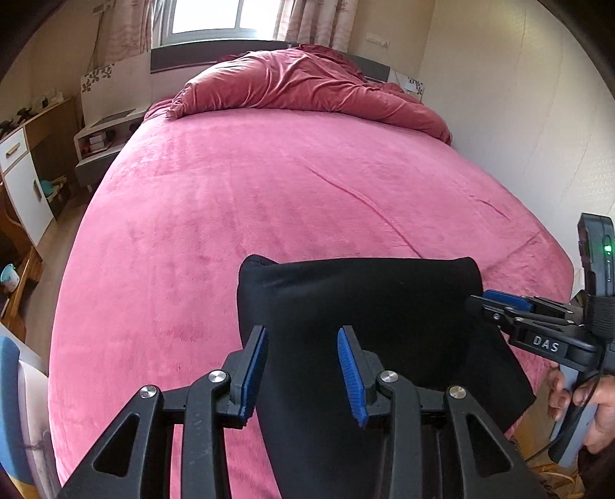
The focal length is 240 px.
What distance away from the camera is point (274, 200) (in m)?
0.376

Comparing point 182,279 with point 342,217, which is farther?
point 342,217

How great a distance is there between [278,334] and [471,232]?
500 mm

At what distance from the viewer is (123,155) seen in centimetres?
49.3

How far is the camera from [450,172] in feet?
2.275

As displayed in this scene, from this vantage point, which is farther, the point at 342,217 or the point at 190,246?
the point at 342,217

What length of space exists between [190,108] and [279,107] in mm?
376

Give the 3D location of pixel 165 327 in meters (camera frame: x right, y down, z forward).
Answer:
(-0.140, 0.063, 0.210)

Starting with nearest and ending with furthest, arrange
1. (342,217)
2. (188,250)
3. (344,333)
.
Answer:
(344,333)
(188,250)
(342,217)

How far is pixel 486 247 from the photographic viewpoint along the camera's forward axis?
40.9 centimetres

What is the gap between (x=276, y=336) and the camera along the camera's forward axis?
0.547 ft

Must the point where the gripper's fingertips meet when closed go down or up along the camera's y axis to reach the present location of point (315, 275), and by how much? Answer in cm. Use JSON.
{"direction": "up", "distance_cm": 2.8}

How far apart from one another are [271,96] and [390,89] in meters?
1.132

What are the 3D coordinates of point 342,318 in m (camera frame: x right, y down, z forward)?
(0.031, 0.040, 0.176)

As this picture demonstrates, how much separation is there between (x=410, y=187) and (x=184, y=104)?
874 millimetres

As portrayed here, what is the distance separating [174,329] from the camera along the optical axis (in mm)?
210

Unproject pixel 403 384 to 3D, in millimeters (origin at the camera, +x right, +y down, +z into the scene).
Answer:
(36, 42, 72)

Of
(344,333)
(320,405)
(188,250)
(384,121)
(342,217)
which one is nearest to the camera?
(344,333)

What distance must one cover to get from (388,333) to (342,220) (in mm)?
226

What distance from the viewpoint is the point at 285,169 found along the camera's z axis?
45.7 centimetres

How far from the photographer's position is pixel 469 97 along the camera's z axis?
1235mm

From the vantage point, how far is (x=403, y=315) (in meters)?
0.186

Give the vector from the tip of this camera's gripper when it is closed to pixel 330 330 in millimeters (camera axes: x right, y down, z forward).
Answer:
(22, 13, 40)

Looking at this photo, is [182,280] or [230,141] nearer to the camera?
[182,280]

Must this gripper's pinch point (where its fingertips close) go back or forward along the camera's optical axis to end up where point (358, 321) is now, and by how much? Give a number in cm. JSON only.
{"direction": "forward", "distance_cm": 4.8}

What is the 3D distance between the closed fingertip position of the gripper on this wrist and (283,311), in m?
0.047

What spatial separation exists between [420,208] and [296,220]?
11.05 inches
